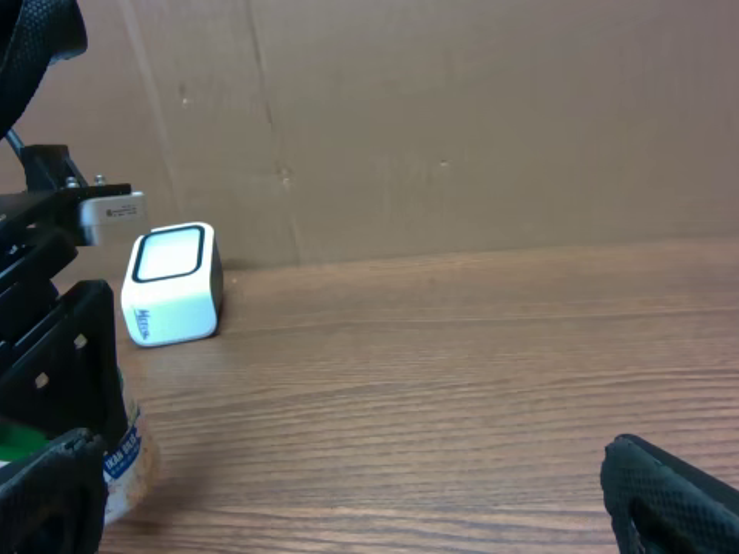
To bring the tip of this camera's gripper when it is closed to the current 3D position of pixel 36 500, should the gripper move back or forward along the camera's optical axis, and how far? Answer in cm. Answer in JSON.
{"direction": "back", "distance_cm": 2.0}

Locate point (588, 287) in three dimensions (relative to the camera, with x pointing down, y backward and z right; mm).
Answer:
(10, -513, 225)

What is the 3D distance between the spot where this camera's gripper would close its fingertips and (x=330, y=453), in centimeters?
27.1

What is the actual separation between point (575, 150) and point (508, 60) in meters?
0.12

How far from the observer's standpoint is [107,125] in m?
0.60

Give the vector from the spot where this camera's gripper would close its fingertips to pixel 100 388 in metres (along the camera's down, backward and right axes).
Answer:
(0.016, -0.127, -0.120)

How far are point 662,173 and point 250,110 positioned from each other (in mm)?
474

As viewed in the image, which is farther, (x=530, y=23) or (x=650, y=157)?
(x=650, y=157)

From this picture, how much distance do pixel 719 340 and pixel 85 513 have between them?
464mm

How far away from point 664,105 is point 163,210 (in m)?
0.60

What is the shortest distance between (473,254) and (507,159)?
12.0cm

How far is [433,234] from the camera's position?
621mm

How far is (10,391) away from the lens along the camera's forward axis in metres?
0.18

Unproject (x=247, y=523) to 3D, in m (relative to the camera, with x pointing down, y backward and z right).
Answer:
(0.151, -0.304, -0.075)

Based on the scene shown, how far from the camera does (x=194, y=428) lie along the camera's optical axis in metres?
0.39

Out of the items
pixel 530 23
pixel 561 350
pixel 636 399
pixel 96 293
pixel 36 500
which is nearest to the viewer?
pixel 36 500

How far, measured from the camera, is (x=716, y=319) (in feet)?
1.43

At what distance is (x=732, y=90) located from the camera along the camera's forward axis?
515 millimetres

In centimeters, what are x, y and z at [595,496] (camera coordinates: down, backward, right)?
(12.9, -29.3, 13.3)

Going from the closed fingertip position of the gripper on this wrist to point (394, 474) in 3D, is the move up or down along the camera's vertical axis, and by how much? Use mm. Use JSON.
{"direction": "down", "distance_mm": 94}

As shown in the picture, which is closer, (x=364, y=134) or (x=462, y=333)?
(x=462, y=333)

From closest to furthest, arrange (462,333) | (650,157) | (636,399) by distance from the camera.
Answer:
(636,399)
(462,333)
(650,157)

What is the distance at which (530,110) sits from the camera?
54.5 centimetres

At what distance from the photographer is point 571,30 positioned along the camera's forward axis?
506mm

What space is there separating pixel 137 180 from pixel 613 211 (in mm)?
584

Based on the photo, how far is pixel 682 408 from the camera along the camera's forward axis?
0.35 m
